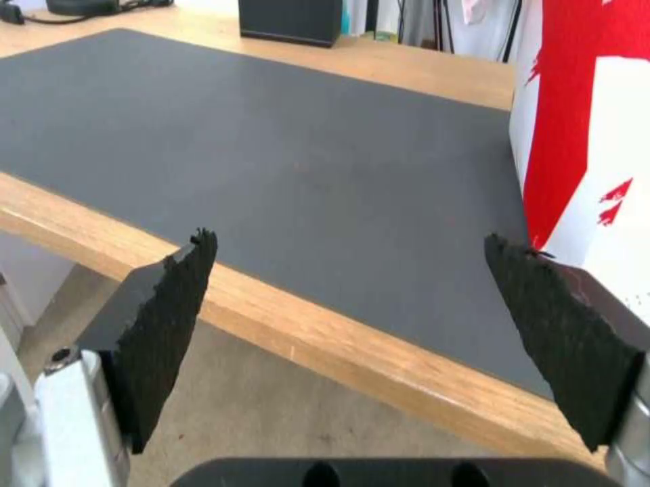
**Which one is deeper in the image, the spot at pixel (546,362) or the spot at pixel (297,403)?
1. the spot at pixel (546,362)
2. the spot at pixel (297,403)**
2. the spot at pixel (297,403)

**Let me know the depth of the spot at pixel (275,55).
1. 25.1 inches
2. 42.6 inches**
1. 25.1 inches

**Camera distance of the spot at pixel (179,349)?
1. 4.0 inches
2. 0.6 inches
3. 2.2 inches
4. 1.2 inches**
1. 4.0 inches

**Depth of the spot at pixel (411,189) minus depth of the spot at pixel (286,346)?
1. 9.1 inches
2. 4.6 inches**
2. 4.6 inches

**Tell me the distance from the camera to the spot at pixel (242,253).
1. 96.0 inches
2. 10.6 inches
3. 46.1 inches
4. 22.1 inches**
2. 10.6 inches

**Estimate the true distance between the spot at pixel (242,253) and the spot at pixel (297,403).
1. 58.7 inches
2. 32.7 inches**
2. 32.7 inches

